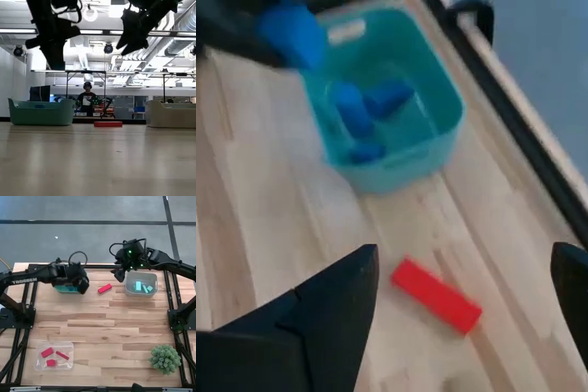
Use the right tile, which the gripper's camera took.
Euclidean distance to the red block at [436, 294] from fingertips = 23.4 cm
